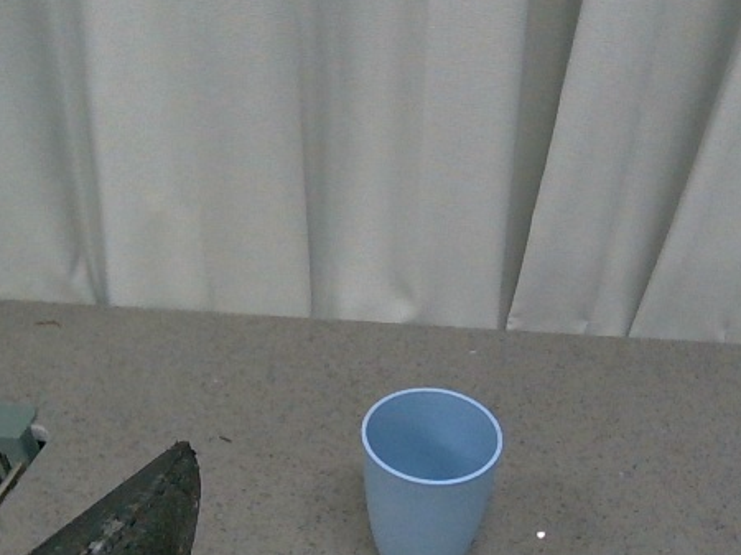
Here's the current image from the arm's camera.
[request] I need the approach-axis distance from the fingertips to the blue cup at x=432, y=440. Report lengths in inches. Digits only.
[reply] 10.0
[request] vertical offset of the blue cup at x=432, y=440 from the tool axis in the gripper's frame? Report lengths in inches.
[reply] down: 7.5
